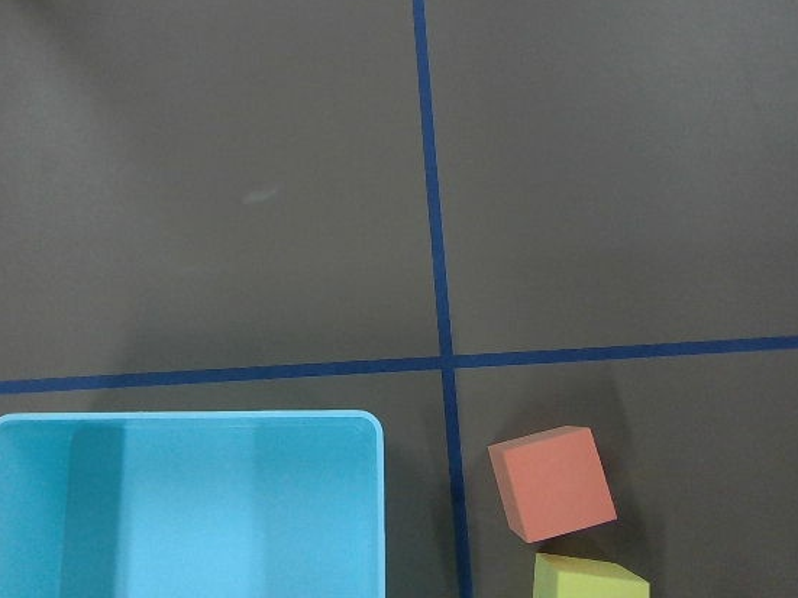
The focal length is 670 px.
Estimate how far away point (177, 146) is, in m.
0.564
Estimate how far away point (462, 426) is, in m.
0.516
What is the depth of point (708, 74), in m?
0.581
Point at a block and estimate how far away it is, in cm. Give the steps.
Pixel: (549, 474)
Edge pixels: (502, 496), (601, 468)
Apparent size = sqrt((601 - 502)**2 + (496 - 468)**2) = 103 px
Physical size ~ 7.0 cm
Depth = focal length * physical size / apparent size = 670 * 7.0 / 103 = 45.5 cm
